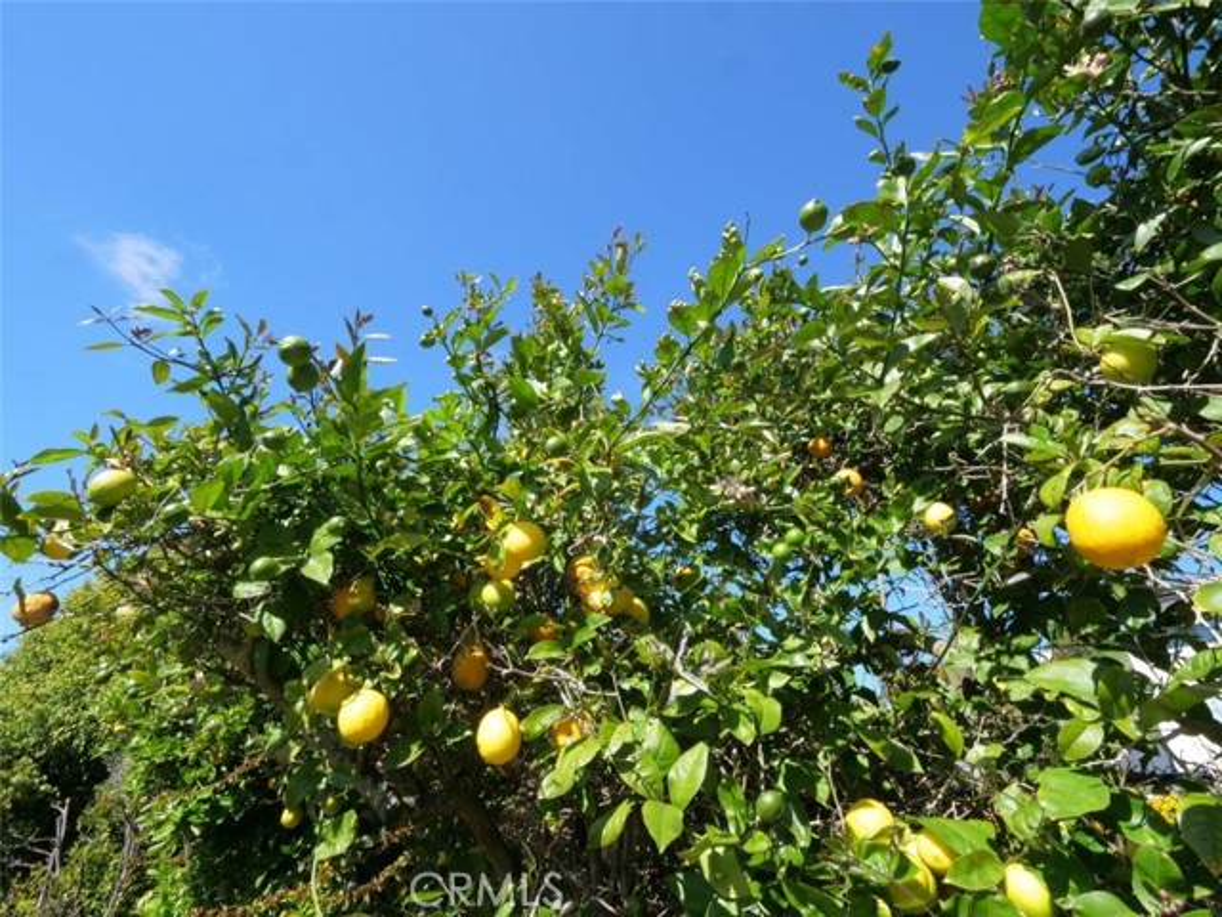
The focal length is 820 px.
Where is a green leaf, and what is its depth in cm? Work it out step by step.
Pixel: (961, 833)
Edge pixels: (915, 820), (991, 841)
Span in the image = √((991 - 915)² + (841 - 820)²) = 79 px
Real span ≈ 7.0 cm
Depth = focal length × real span / span in the image = 820 × 7.0 / 79 = 72.7 cm
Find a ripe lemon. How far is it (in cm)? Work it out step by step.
Pixel: (1116, 528)
Edge pixels: (1066, 514), (1163, 539)
Span in the image = √((1163 - 1066)² + (539 - 514)²) = 100 px
Real span ≈ 8.2 cm
Depth = focal length × real span / span in the image = 820 × 8.2 / 100 = 67.2 cm
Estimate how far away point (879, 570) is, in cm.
103.7
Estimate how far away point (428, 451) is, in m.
0.95
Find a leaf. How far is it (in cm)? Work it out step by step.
Pixel: (1070, 793)
Edge pixels: (1037, 789), (1110, 799)
Span in the image = √((1110 - 1037)² + (799 - 789)²) = 74 px
Real span ≈ 6.0 cm
Depth = focal length × real span / span in the image = 820 × 6.0 / 74 = 66.5 cm
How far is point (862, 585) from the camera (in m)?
1.04
